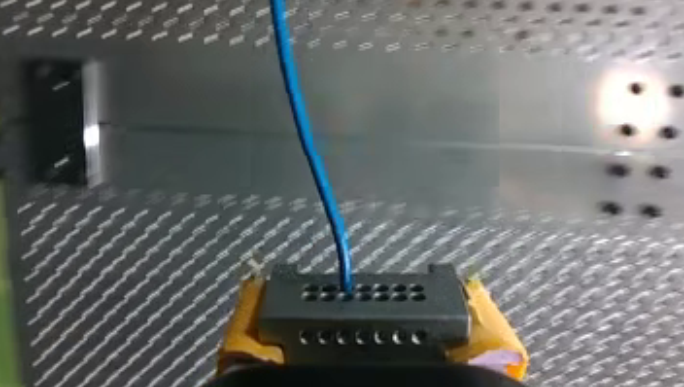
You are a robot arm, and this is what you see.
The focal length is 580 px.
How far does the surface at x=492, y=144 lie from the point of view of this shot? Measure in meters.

It's roughly 0.451 metres from the lens.

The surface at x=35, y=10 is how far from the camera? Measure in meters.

Approximately 0.463 metres.

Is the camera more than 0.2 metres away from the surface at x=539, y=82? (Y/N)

Y

